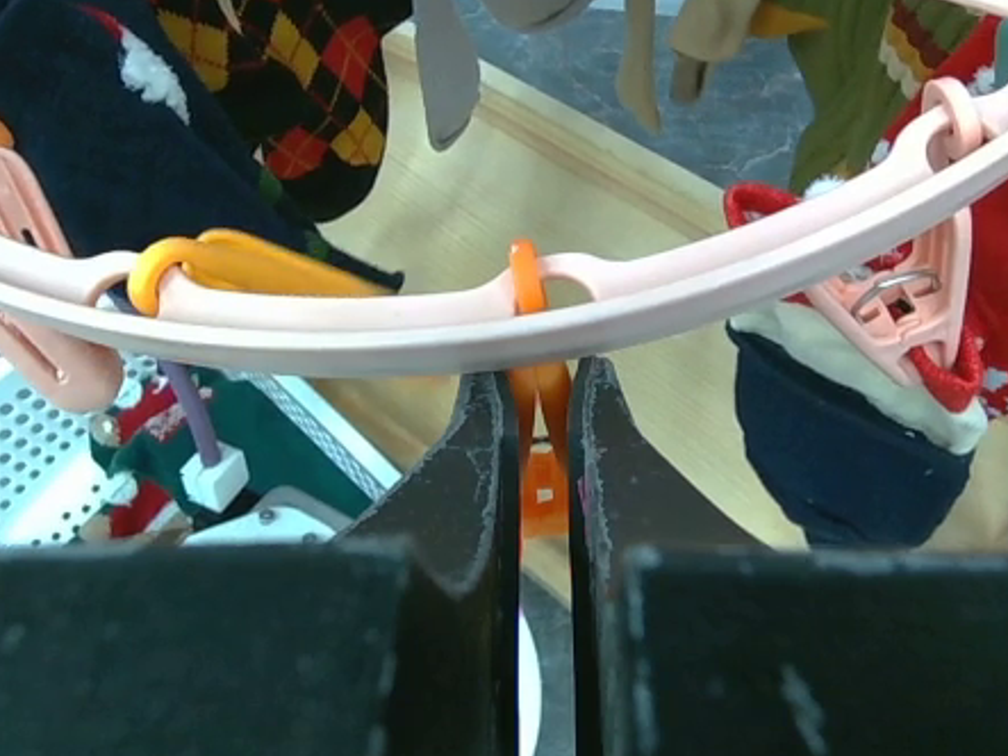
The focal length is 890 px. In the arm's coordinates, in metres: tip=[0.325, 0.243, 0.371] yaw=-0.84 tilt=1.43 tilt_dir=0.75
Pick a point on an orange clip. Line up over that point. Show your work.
Orange clip: at (540, 388)
Spot straight below the gripper: (552, 379)
Gap right in the image: about 0.001 m
Gap up in the image: about -0.011 m
Image right, in the arm's axes = (cos(yaw), sin(yaw)) = (cos(-0.84), sin(-0.84)) = (0.667, -0.745)
Image up, in the arm's axes = (-sin(yaw), cos(yaw)) = (0.745, 0.667)
Move = gap right * image right + gap up * image up = 0.001 * (0.667, -0.745) + (-0.011) * (0.745, 0.667) = (-0.008, -0.008) m
Target = tip + move = (0.325, 0.243) + (-0.008, -0.008) = (0.317, 0.235) m
Distance to move = sqrt((-0.008)^2 + (-0.008)^2) = 0.011 m
Lined up before moving (within 0.02 m)? 0.011 < 0.02, so yes
